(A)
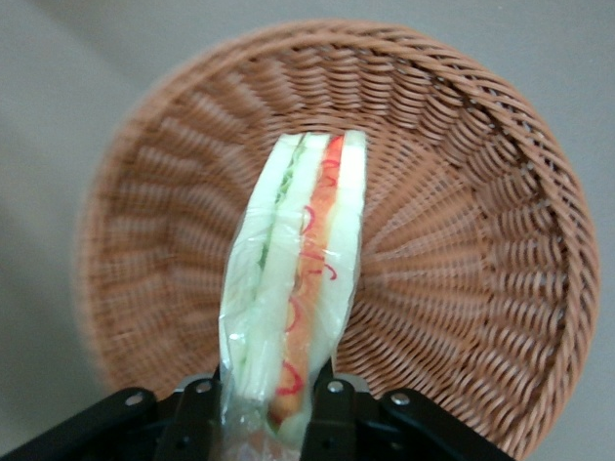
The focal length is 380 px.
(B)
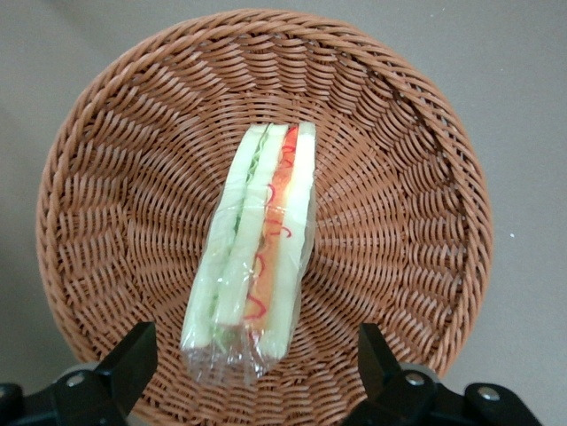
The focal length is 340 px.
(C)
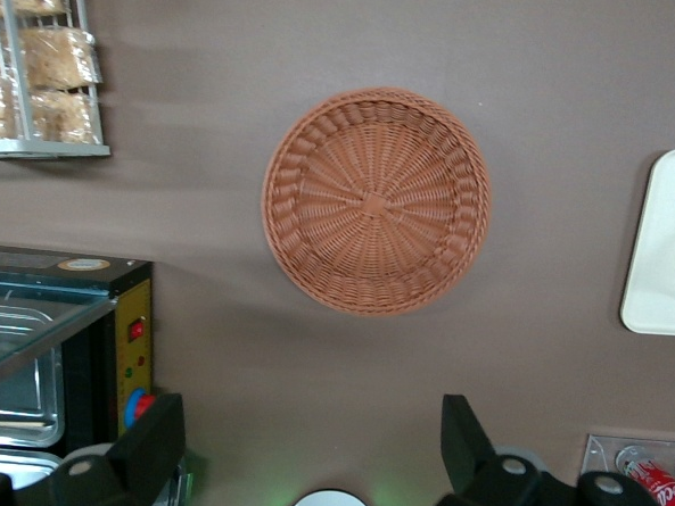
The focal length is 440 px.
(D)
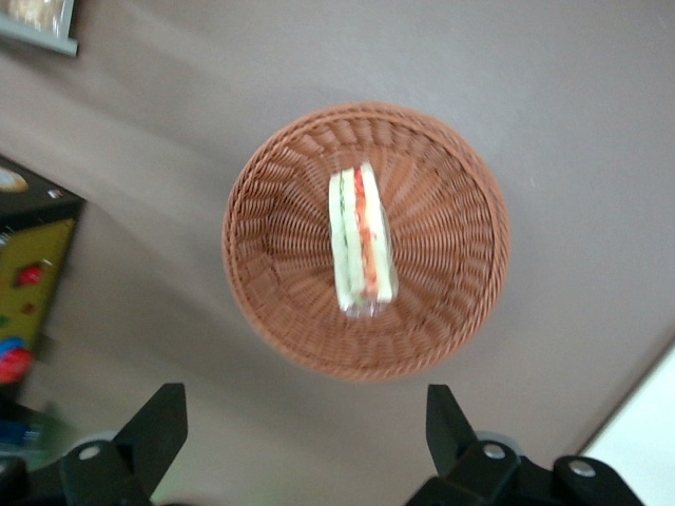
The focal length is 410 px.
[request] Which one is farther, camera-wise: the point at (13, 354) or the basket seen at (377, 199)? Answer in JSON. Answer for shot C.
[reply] {"value": "basket seen at (377, 199)"}
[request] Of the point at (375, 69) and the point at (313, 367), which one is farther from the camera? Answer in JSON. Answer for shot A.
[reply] {"value": "point at (375, 69)"}
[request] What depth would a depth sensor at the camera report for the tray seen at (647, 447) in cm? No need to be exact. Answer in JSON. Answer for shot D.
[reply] {"value_cm": 51}
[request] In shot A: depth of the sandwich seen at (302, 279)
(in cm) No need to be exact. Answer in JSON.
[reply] {"value_cm": 14}
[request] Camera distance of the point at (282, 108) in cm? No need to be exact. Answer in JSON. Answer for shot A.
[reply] {"value_cm": 24}
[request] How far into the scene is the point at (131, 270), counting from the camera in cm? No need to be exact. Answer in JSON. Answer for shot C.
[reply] {"value_cm": 59}
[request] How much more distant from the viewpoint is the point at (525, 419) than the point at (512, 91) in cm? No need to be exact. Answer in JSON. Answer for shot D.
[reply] {"value_cm": 10}
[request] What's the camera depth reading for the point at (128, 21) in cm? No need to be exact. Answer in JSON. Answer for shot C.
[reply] {"value_cm": 58}
